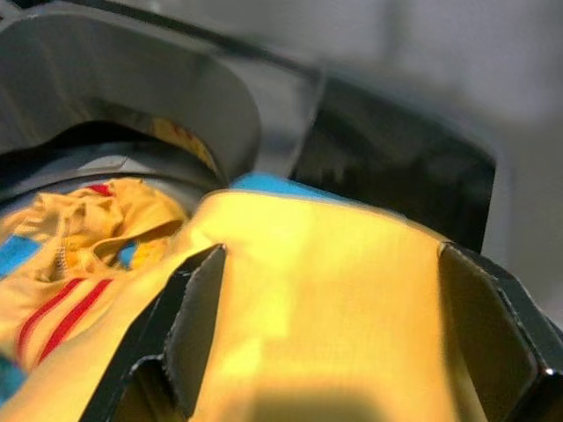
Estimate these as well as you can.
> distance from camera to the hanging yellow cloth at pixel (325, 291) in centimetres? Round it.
around 11 cm
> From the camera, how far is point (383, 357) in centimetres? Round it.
around 9 cm
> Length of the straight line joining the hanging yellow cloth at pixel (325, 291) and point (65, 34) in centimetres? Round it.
around 29 cm
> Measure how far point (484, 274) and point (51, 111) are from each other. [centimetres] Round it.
around 34 cm
